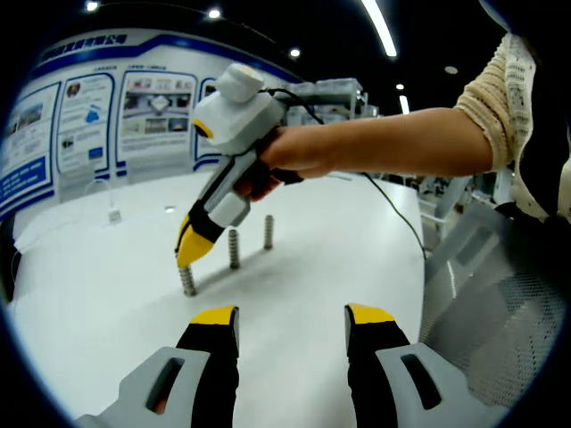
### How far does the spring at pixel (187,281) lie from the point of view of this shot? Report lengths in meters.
0.190 m

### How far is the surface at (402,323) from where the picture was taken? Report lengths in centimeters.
16.8 cm

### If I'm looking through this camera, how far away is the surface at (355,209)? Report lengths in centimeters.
58.5 cm

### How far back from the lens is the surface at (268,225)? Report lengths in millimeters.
298 mm

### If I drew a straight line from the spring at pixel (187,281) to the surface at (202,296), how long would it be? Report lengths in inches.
1.0 in

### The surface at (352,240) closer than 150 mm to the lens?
no

